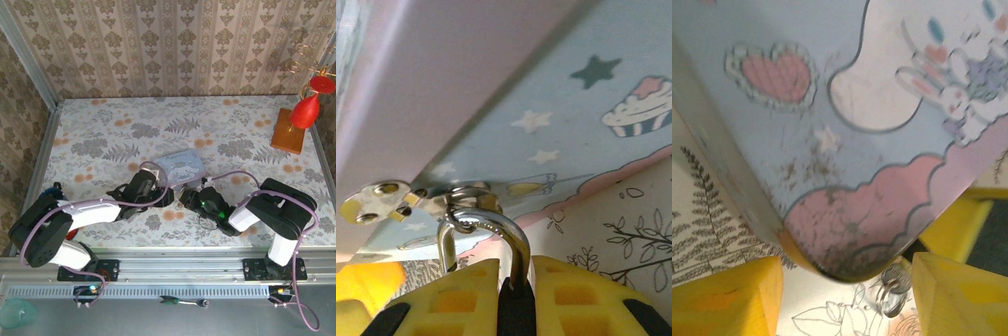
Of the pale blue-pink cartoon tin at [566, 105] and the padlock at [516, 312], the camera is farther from the padlock.
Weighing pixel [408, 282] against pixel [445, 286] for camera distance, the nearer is pixel [445, 286].
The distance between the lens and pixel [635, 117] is 5.9 cm.
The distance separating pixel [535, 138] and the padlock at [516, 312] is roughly 4.8 cm.
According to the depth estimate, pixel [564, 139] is 6.4 cm from the camera.
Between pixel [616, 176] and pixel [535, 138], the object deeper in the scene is pixel [616, 176].
